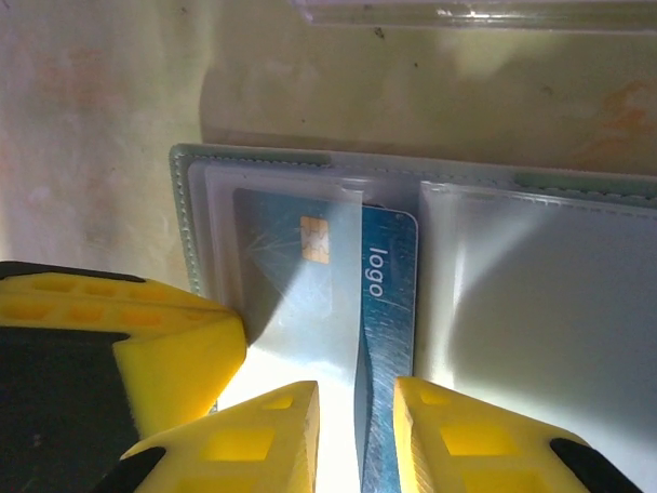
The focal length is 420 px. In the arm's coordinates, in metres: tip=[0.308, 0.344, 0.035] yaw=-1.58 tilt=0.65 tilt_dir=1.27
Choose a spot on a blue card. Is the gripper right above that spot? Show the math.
Blue card: at (378, 266)
Where the gripper would land: (384, 374)
Error right in the picture ≈ 0.000 m
Error up in the picture ≈ 0.027 m
Picture right, in the arm's axes = (cos(yaw), sin(yaw)) = (cos(-1.58), sin(-1.58)) = (-0.009, -1.000)
Picture up, in the arm's axes = (-sin(yaw), cos(yaw)) = (1.000, -0.009)
Move = error right * picture right + error up * picture up = 0.000 * (-0.009, -1.000) + 0.027 * (1.000, -0.009) = (0.027, 0.000) m
New position = tip + move = (0.308, 0.344) + (0.027, 0.000) = (0.335, 0.344) m
Distance to move = sqrt(0.027^2 + 0.000^2) = 0.027 m
Lined up (within 0.02 m)? 0.027 >= 0.02, so no
